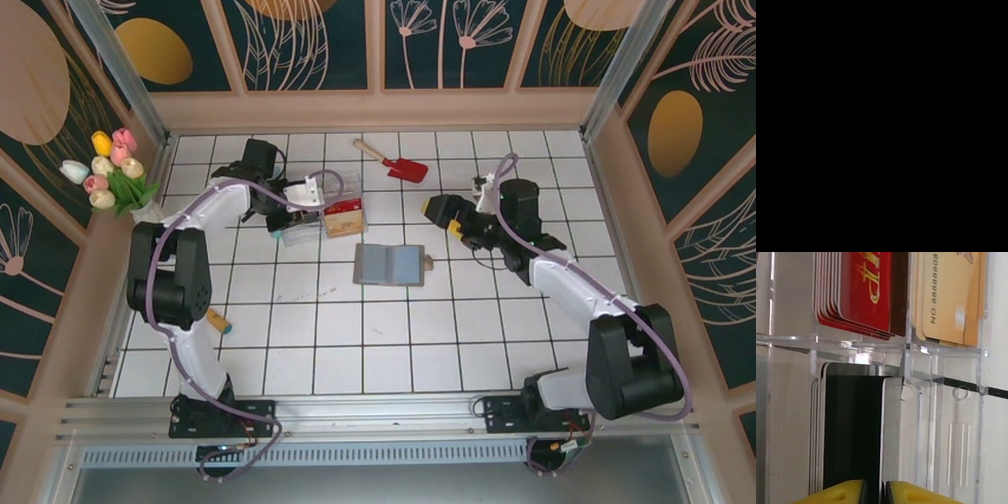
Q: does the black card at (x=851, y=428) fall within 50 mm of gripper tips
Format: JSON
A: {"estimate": true}
